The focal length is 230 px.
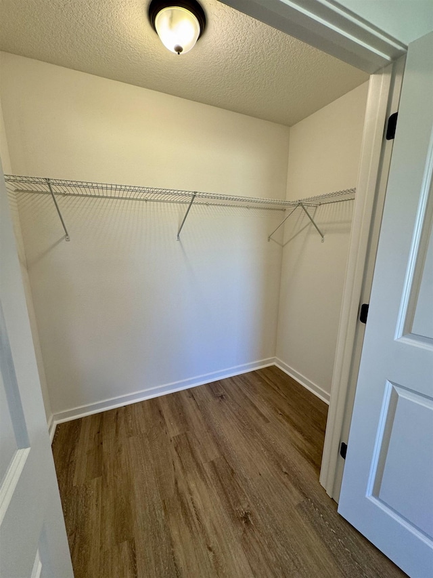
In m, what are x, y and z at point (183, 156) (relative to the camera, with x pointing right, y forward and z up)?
(-0.27, 1.89, 1.07)

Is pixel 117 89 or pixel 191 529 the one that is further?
pixel 117 89

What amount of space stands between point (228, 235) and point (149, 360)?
1347 mm

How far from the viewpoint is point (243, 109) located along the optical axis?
1.96 m

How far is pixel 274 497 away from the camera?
133 cm

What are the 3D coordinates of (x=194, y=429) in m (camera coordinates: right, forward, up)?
(-0.17, 1.79, -1.08)

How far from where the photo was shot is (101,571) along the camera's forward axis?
3.36 ft

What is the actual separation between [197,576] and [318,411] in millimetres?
1379

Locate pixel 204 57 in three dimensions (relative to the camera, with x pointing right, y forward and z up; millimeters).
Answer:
(-70, 1379, 1373)

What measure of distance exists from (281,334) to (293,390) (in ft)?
1.92

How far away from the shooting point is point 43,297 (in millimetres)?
1660

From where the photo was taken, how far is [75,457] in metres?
1.56

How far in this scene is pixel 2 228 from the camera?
498 millimetres

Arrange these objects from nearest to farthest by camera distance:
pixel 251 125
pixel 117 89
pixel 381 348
pixel 381 348
pixel 117 89
pixel 251 125

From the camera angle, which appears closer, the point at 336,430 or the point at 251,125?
the point at 336,430

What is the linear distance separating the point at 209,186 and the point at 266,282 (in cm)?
111

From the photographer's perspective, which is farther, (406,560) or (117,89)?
(117,89)

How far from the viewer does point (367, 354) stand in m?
1.04

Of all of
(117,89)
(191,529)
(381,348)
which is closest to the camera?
(381,348)

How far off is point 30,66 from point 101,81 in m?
0.39

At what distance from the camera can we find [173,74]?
154cm

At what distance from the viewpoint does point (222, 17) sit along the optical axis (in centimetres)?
113

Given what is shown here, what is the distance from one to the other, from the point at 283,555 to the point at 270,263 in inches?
80.9
